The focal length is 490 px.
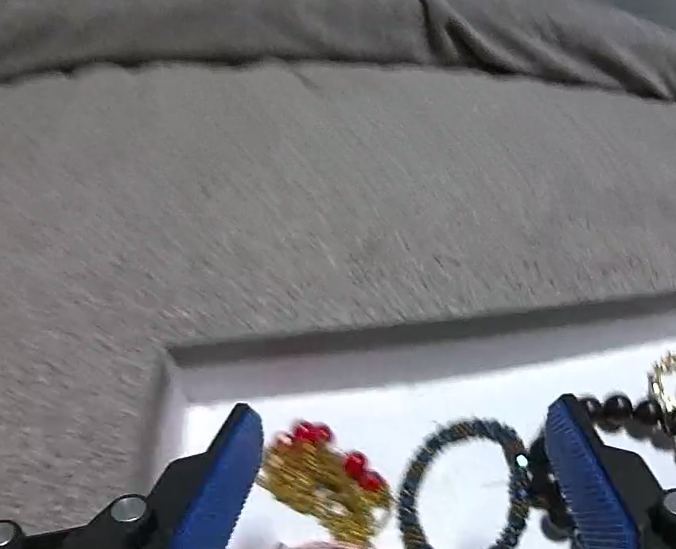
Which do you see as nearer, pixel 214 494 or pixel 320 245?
pixel 214 494

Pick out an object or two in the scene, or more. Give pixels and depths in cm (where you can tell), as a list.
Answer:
- blue beaded bangle [461,498]
- grey bed [248,205]: 31.6 cm

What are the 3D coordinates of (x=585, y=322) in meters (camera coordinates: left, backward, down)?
(-0.113, -0.203, 0.022)

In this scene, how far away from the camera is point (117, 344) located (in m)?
0.222

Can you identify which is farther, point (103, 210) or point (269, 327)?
point (103, 210)

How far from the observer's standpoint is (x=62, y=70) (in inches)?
21.33

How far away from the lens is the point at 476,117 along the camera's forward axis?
0.450 m

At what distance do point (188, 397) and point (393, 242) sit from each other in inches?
5.91

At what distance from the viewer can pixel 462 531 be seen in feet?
0.510

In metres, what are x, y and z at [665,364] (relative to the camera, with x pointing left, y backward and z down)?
(-0.163, -0.204, 0.045)

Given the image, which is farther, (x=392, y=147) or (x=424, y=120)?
(x=424, y=120)

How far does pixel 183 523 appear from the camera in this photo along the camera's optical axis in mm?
74

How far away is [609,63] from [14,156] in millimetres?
730

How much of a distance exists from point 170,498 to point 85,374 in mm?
155

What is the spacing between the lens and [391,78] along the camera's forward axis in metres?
0.525

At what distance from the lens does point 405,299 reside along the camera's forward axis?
251mm

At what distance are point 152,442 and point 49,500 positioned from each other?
0.060 meters

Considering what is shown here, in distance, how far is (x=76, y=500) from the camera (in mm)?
160
